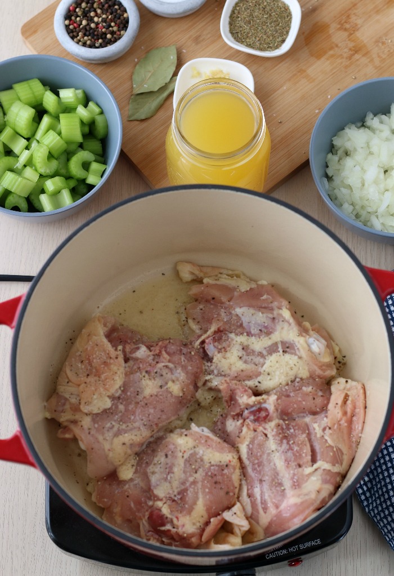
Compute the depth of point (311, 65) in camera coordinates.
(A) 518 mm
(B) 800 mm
(B) 800 mm
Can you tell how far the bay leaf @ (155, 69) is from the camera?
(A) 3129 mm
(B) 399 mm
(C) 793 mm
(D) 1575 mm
(C) 793 mm
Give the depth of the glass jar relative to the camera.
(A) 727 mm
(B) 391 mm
(A) 727 mm
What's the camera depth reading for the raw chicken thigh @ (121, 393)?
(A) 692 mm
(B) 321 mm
(A) 692 mm
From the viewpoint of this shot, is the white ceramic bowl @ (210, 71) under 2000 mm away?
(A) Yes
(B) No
(A) Yes
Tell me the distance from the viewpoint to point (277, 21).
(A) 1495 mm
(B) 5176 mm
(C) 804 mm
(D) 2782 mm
(C) 804 mm
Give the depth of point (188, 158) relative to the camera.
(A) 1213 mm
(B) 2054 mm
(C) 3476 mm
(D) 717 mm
(D) 717 mm
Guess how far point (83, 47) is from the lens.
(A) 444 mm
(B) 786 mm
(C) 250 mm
(B) 786 mm
